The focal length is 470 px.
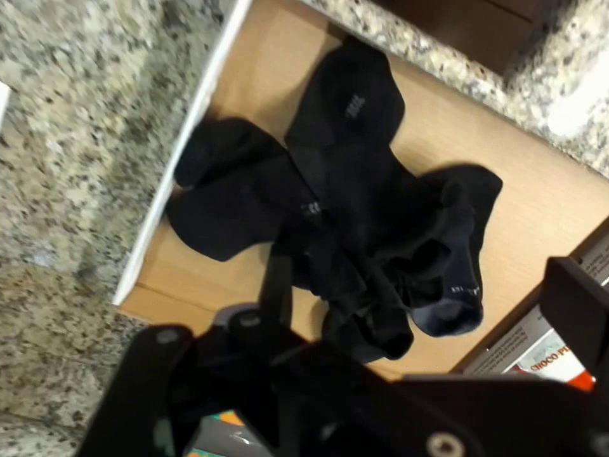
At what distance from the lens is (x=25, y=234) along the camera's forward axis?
452 mm

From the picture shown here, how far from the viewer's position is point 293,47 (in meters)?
0.352

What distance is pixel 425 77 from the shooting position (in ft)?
1.185

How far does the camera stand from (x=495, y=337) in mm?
510

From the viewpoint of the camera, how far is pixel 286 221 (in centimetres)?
41.9

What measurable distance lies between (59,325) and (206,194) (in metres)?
0.248

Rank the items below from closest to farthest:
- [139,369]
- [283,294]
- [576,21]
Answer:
[139,369] → [283,294] → [576,21]

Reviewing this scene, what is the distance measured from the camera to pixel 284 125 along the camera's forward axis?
1.266 ft

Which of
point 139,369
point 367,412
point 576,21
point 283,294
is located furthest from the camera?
point 576,21

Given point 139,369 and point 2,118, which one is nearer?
point 139,369

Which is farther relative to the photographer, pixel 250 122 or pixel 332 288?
pixel 332 288

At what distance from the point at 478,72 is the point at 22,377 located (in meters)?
0.536

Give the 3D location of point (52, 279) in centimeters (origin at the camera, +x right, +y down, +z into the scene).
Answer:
(-25.1, 5.1, 48.3)

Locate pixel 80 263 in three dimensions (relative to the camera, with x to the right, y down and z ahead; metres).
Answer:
(-0.219, 0.035, 0.472)

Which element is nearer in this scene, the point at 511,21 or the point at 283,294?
the point at 283,294

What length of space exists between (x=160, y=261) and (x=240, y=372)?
36.7 cm

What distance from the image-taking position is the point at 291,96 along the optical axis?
372mm

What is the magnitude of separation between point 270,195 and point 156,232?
12.1 centimetres

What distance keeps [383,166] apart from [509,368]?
11.21 inches

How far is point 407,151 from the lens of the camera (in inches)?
15.57

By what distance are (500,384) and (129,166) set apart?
382 millimetres

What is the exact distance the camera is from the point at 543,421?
8.2 cm

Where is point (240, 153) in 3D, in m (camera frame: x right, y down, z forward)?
(-0.054, -0.063, 0.395)
